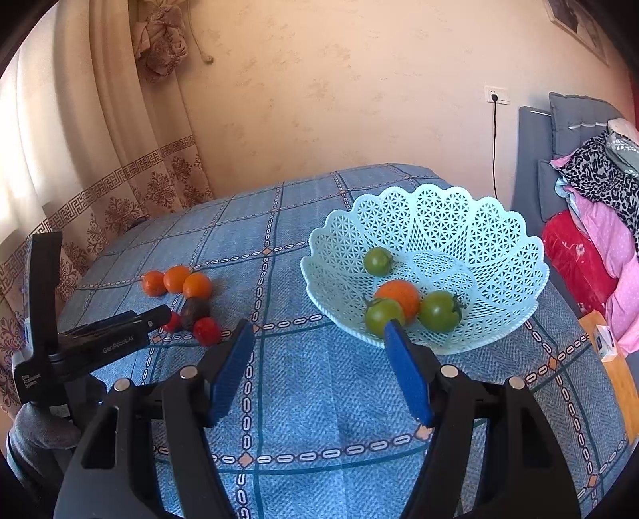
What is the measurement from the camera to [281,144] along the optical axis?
101.2cm

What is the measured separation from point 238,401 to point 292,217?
0.937 ft

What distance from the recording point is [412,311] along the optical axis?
0.174 m

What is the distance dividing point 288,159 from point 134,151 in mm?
676

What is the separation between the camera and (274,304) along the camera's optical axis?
24.9cm

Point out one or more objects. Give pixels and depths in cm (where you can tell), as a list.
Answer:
- small box (603, 339)
- patterned curtain (120, 188): 53.4 cm
- light blue lattice basket (499, 240): 19.6 cm

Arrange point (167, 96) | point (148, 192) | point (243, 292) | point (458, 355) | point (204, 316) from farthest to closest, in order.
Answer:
point (167, 96) > point (148, 192) > point (243, 292) > point (204, 316) > point (458, 355)

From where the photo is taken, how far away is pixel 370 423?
0.138 m

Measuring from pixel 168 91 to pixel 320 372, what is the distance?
3.947 feet

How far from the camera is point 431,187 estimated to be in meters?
0.255

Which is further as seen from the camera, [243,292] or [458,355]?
[243,292]

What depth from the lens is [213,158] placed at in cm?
103.4

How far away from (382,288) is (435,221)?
0.418ft

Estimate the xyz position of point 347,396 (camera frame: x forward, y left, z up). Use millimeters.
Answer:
(157, -22, -97)

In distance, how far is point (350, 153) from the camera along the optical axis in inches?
40.92

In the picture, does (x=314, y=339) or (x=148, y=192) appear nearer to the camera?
(x=314, y=339)

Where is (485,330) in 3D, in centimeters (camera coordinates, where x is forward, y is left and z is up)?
(14.2, -12.2, -4.9)

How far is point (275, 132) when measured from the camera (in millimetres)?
979
